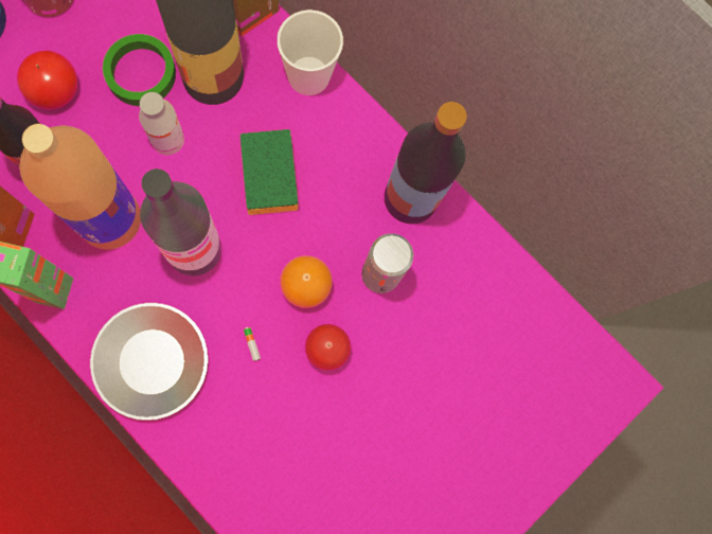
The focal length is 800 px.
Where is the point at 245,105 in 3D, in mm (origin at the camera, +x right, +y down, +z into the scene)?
(-157, -230, 1132)

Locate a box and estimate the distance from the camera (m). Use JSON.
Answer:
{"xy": [30, 276], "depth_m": 0.907}

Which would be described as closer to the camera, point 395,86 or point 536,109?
point 536,109

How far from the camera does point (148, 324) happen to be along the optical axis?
1054 millimetres

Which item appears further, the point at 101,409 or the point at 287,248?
the point at 101,409

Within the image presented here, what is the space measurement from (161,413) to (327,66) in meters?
0.497

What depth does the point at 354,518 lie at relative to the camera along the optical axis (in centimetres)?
103.3

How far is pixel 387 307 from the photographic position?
109.0cm

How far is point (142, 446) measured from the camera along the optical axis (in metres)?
1.030

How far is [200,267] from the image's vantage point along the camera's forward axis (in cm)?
103.8

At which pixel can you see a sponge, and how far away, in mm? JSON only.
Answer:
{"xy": [268, 172], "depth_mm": 1079}

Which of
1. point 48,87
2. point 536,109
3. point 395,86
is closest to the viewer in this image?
point 48,87

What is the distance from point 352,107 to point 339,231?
0.183 meters

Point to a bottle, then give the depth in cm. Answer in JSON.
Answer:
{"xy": [78, 184], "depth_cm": 84.3}

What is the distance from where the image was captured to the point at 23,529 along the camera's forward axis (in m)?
0.959

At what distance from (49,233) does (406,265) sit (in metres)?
0.493

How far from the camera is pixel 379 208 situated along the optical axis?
43.97 inches

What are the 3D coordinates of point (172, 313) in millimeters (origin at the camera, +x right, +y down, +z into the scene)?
(-242, 61, 1046)

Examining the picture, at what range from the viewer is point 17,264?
883 mm

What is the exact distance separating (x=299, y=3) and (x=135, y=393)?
122.6 cm
